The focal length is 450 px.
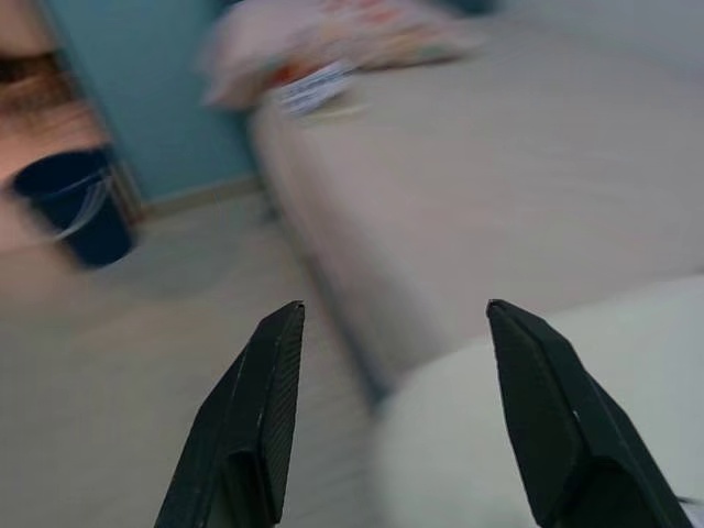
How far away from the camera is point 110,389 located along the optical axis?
0.892m

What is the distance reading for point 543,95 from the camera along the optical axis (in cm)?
82.8

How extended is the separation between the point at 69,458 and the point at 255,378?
0.957 m

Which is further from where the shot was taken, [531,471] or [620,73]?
[620,73]

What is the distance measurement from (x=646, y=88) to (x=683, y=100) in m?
0.064

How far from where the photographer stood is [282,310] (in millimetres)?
102

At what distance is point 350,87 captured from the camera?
0.904 m

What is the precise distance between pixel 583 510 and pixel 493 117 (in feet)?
2.625

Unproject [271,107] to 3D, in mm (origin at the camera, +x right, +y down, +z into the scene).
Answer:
(-172, -320, 932)

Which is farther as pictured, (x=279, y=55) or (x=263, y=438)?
(x=279, y=55)

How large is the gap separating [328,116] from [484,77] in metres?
0.356

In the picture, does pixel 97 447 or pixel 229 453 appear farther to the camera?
pixel 97 447

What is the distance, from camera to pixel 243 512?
0.068 metres

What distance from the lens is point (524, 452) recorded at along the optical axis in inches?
3.35

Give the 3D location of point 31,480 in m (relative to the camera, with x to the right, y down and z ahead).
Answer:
(-0.578, 0.394, 0.802)

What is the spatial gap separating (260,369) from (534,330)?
0.055m

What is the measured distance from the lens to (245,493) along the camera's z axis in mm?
68

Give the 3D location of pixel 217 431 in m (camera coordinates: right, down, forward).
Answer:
(-0.021, 0.027, 0.070)

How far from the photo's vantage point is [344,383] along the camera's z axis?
2.859 ft

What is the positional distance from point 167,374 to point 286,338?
0.913 metres

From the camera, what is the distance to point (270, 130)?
0.948 meters
